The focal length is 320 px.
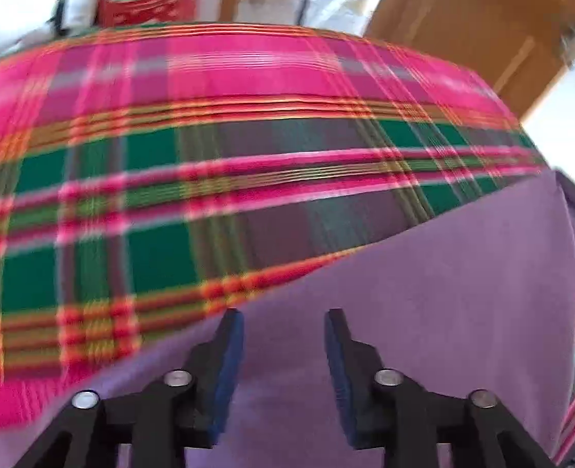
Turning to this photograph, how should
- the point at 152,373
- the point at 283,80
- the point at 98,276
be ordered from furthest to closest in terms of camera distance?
the point at 283,80 > the point at 98,276 > the point at 152,373

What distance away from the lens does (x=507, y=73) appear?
734 millimetres

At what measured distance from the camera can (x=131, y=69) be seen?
0.22 meters

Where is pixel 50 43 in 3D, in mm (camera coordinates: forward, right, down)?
(216, -249, -200)

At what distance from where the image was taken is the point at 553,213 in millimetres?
252

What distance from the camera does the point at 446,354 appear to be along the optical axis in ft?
0.50

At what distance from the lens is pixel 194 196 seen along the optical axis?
0.17 m

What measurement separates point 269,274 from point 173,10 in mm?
859

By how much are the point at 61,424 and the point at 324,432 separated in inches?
4.23

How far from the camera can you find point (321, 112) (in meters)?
0.24

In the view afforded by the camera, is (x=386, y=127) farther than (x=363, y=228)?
Yes

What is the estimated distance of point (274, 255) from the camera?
165 millimetres

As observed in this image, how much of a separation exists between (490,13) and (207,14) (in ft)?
3.26

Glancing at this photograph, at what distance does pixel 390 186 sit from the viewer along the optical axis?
214 mm

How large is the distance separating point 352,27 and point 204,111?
161.7 cm

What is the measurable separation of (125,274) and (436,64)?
47.0 centimetres

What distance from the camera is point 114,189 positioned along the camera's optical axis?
0.16 metres

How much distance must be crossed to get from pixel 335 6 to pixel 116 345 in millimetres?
1669

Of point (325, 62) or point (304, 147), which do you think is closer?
point (304, 147)

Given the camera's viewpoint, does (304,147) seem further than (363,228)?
Yes

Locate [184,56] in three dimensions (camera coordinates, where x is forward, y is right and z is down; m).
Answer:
(0.239, -0.092, -0.157)

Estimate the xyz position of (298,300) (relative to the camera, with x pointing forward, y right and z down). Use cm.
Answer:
(14.5, 0.5, 3.1)

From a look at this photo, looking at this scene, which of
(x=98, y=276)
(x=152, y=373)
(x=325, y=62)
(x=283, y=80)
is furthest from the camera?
(x=325, y=62)
